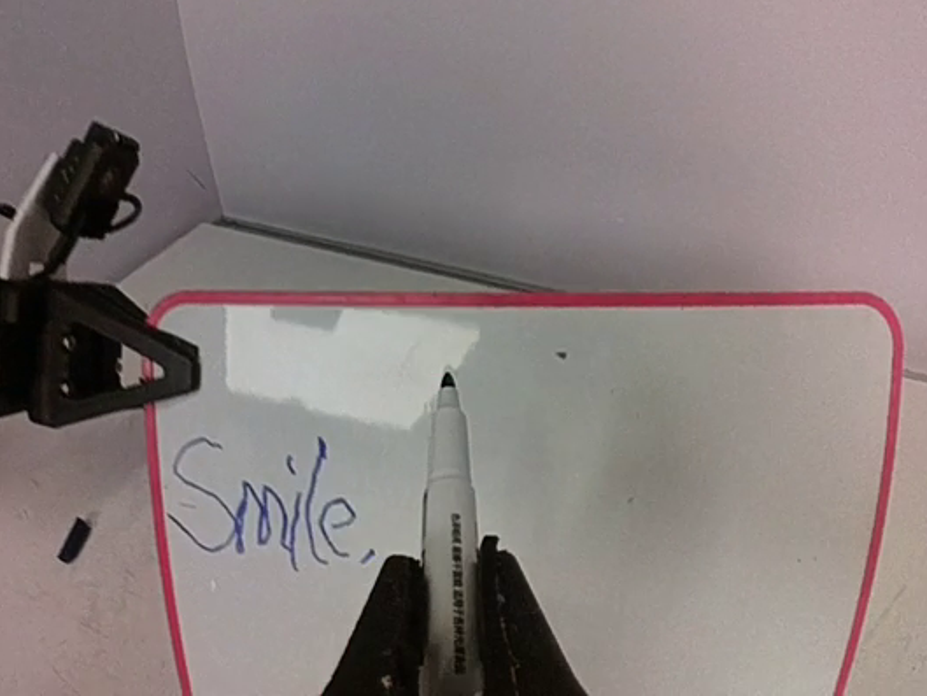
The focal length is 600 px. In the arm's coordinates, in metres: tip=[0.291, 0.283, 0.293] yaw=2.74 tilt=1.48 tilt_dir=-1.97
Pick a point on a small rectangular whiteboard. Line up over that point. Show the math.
Small rectangular whiteboard: pixel (670, 468)
Going straight down, the gripper lands at: (459, 579)
Gap right in the picture ~ 0.080 m
Gap up in the picture ~ 0.091 m
Picture right, in the arm's axes = (cos(yaw), sin(yaw)) = (cos(2.74), sin(2.74)) = (-0.920, 0.391)
Picture up, in the arm's axes = (-sin(yaw), cos(yaw)) = (-0.391, -0.920)
Move = gap right * picture right + gap up * picture up = 0.080 * (-0.920, 0.391) + 0.091 * (-0.391, -0.920) = (-0.109, -0.052) m
Goal = tip + move = (0.291, 0.283) + (-0.109, -0.052) = (0.182, 0.231) m
Length of the move = sqrt((-0.109)**2 + (-0.052)**2) = 0.121 m
Lined up to begin with (within 0.02 m)? 0.121 >= 0.02, so no
